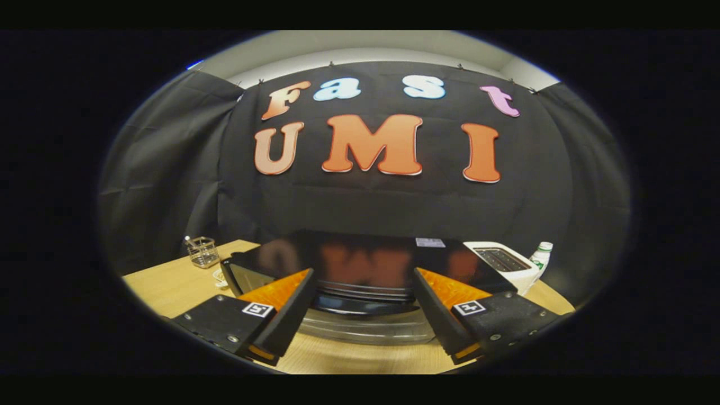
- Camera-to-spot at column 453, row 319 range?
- 0.075 m
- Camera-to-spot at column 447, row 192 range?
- 0.670 m
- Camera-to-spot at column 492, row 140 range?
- 0.593 m
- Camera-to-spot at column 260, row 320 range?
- 0.065 m
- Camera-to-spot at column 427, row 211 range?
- 0.696 m
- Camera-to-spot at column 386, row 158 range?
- 0.700 m
